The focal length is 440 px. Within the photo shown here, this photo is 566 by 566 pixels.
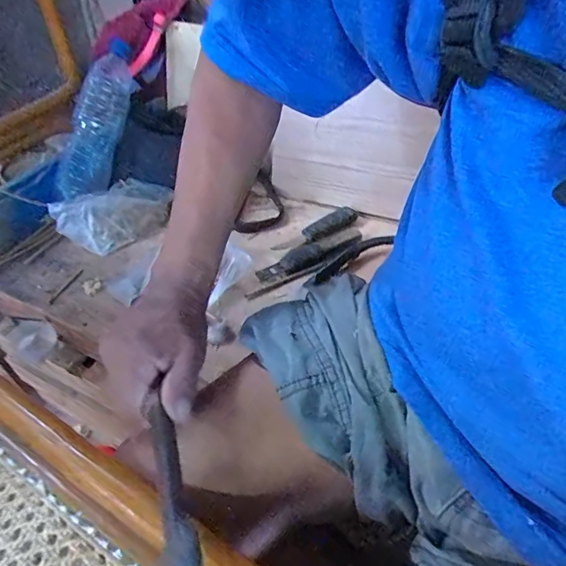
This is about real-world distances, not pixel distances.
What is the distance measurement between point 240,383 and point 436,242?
0.183 m

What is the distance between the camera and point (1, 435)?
0.341 m

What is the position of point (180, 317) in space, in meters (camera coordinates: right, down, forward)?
(-0.077, 0.026, 0.330)

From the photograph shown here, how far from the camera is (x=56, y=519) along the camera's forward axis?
29.1cm

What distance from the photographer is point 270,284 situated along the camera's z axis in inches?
22.56

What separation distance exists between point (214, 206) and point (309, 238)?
290 millimetres

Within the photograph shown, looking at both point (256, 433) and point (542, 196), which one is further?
point (256, 433)

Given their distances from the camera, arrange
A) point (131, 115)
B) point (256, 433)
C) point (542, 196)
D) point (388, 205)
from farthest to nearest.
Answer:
point (131, 115), point (388, 205), point (256, 433), point (542, 196)

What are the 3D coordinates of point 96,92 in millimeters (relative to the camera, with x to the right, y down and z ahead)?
(-313, -320, 736)

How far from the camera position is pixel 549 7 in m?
0.171

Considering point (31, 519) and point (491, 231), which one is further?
point (31, 519)

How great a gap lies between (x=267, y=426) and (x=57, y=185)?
0.559 metres

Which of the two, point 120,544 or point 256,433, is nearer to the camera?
point 120,544

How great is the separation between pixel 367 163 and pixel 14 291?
21.28 inches

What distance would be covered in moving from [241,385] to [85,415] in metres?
0.487

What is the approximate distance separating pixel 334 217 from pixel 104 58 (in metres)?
0.487

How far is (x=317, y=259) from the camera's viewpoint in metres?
0.596

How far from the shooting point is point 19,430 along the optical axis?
0.344 metres

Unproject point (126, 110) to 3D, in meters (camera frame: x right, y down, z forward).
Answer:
(-0.273, -0.302, 0.767)

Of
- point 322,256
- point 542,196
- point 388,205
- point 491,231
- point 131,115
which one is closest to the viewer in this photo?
point 542,196

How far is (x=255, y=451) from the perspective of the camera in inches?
12.54

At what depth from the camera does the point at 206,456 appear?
304 millimetres

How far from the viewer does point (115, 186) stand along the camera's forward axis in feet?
2.378
